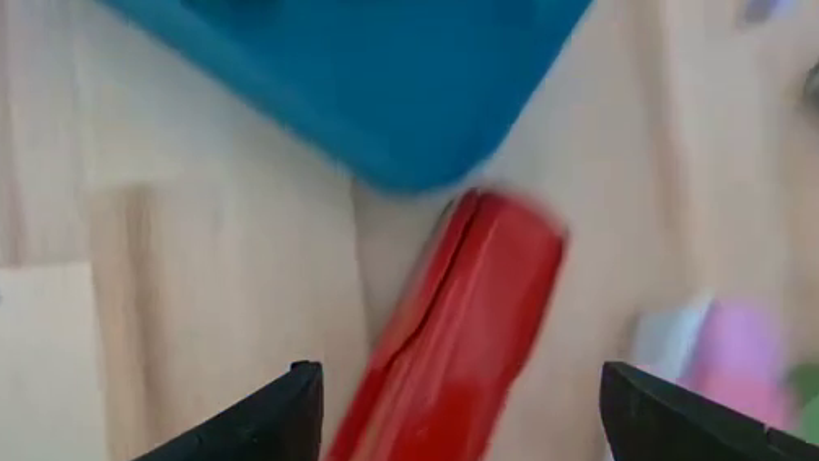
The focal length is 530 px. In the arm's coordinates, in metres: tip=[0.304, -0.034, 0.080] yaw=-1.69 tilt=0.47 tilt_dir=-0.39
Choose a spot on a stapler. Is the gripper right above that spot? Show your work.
Stapler: at (433, 383)
Spot straight below the gripper: (438, 381)
Gap right in the image ≈ -0.002 m
Gap up in the image ≈ -0.001 m
Image right, in the arm's axes = (cos(yaw), sin(yaw)) = (cos(-1.69), sin(-1.69)) = (-0.119, -0.993)
Image up, in the arm's axes = (-sin(yaw), cos(yaw)) = (0.993, -0.119)
Move = gap right × image right + gap up × image up = -0.002 × (-0.119, -0.993) + (-0.001) × (0.993, -0.119) = (-0.001, 0.002) m
Goal = tip + move = (0.304, -0.034) + (-0.001, 0.002) = (0.303, -0.032) m
Length of the move = √((-0.001)² + 0.002²) = 0.002 m
Lined up (within 0.02 m)? 0.002 < 0.02, so yes
